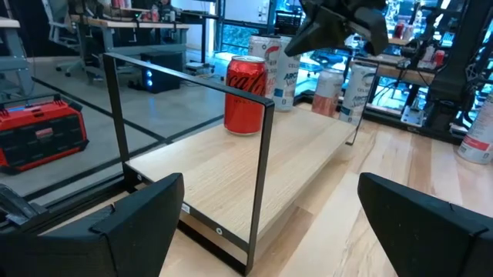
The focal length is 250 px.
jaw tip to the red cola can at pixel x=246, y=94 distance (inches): 3.4
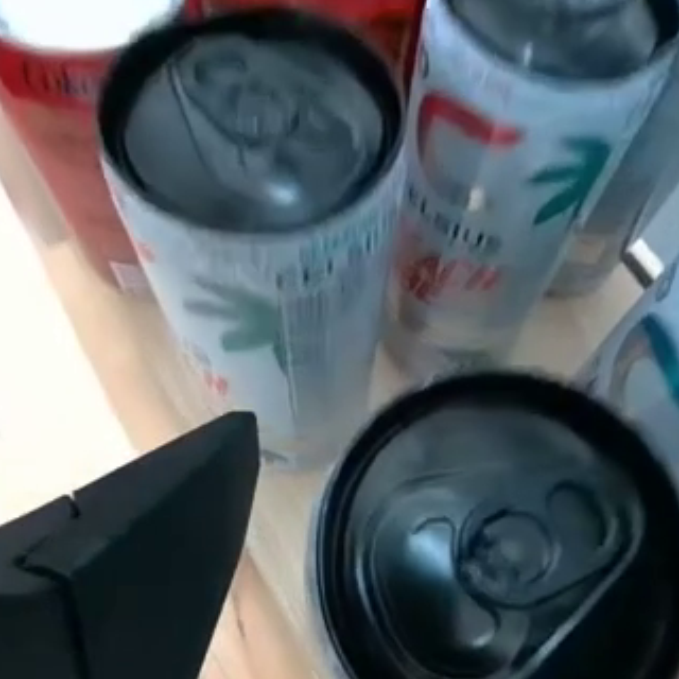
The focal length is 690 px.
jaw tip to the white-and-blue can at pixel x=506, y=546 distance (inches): 1.2
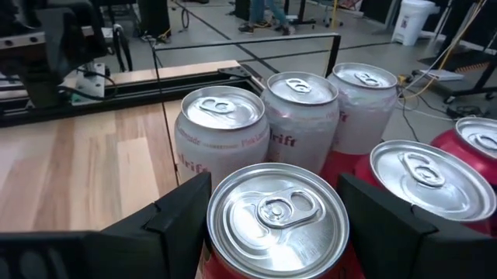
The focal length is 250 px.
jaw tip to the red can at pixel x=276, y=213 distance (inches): 0.8
